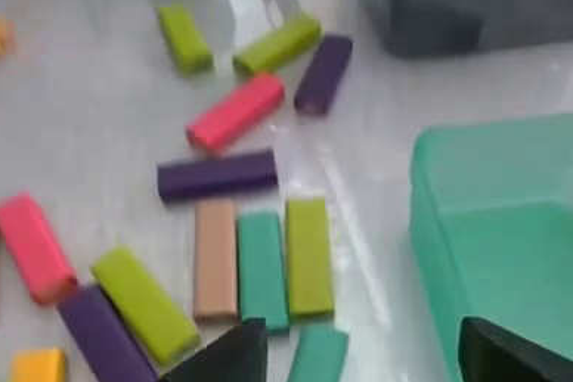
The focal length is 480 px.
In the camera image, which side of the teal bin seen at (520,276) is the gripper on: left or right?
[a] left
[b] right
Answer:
[a] left
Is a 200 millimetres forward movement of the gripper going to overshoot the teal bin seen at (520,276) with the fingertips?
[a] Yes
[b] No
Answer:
[a] Yes
